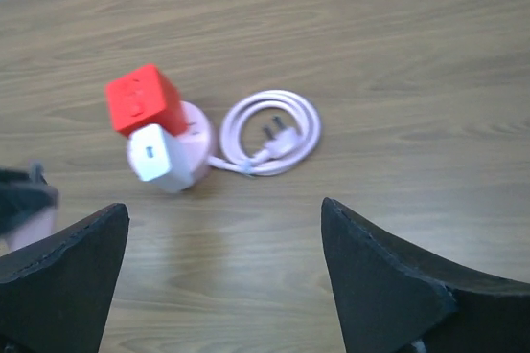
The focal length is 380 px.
> Left or right of the claw is the plug at (x=156, y=156)?
[A] left [B] right
[A]
> Would a 40cm advance of the TCP along its approach vector fall short of the red cube socket at (x=144, y=99)?
[A] No [B] Yes
[A]
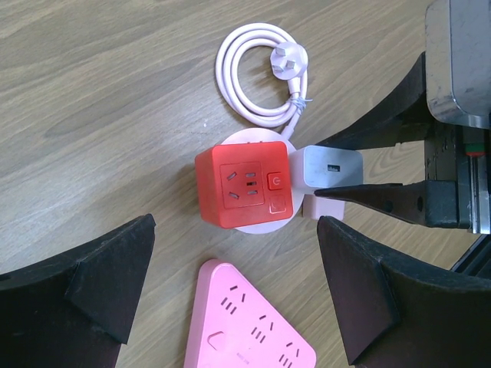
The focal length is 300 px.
> Left or right of the claw is the white plug at (x=288, y=57)?
[A] right [B] left
[A]
> Would a 30cm advance of the TCP along its approach vector fall short of the white plug at (x=288, y=57)?
[A] Yes [B] No
[B]
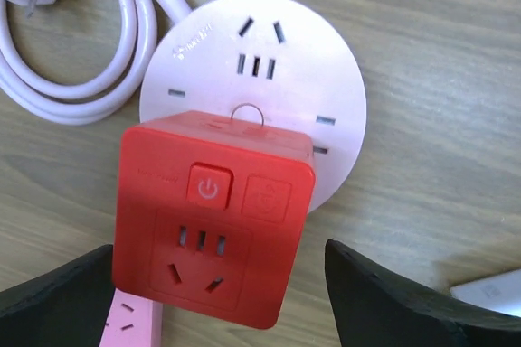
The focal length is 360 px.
> Left or right of the claw is the white plug adapter at (x=252, y=57)?
[A] left [B] right
[B]
> Would a 5cm advance of the TCP along its approach vector fall short of the white plug adapter at (x=252, y=57)?
[A] No [B] Yes
[B]
